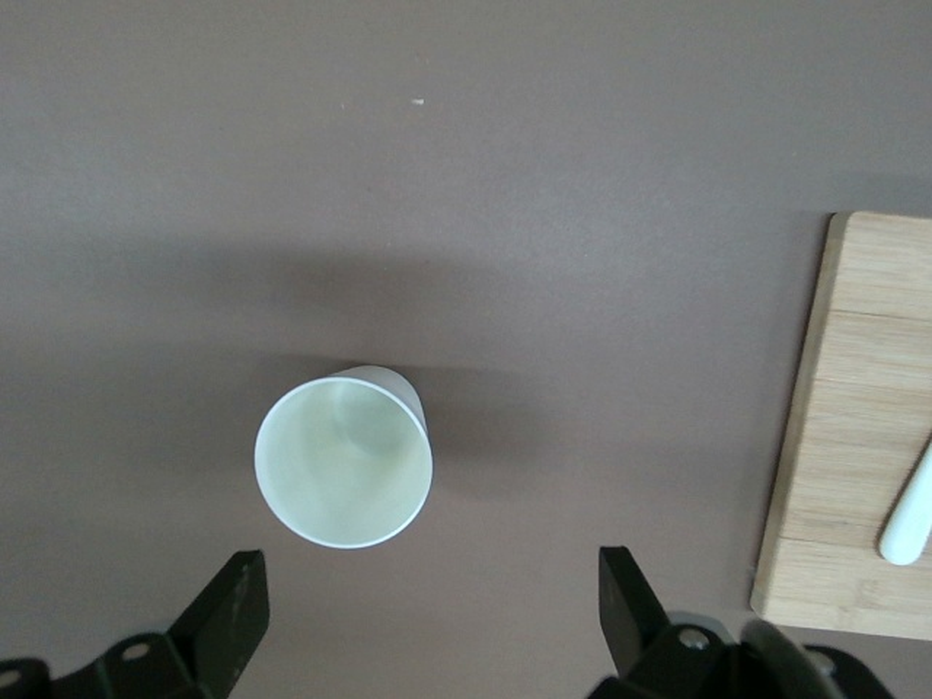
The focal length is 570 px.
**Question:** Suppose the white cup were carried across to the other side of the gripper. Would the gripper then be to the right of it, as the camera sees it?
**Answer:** no

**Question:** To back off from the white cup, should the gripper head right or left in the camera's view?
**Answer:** right

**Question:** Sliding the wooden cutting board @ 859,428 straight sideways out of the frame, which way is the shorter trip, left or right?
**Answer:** right

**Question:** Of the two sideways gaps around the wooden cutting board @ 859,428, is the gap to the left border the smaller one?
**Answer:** no

